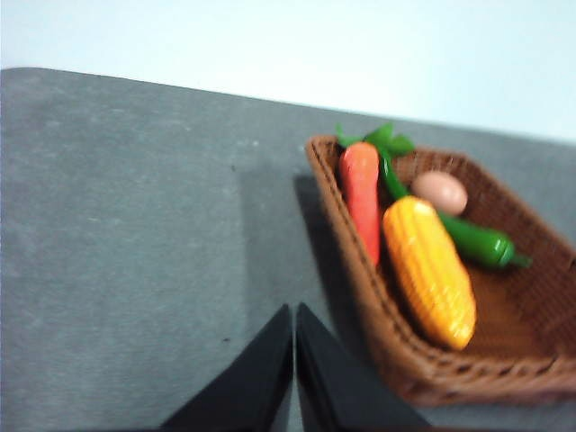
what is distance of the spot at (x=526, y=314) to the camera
about 325 millimeters

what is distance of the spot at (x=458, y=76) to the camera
about 738 millimeters

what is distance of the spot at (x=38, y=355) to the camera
about 235 millimeters

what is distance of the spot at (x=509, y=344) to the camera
about 297 millimeters

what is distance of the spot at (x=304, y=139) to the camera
about 596 millimeters

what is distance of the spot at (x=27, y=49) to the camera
about 623 millimeters

